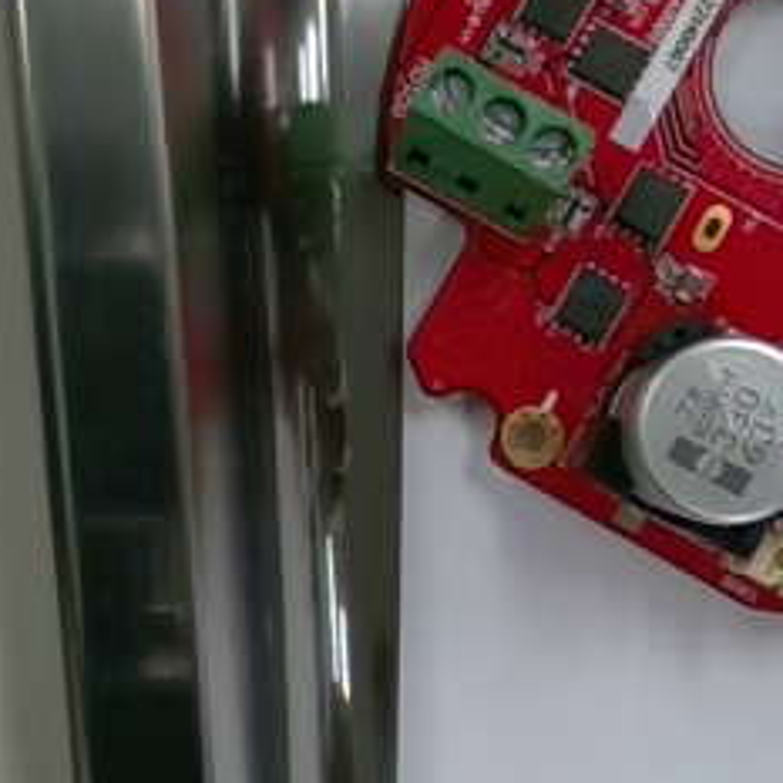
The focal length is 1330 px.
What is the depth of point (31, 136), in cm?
9.8
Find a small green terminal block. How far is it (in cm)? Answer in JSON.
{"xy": [472, 139], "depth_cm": 11.2}
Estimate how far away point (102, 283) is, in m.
0.10
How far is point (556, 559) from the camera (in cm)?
13.7
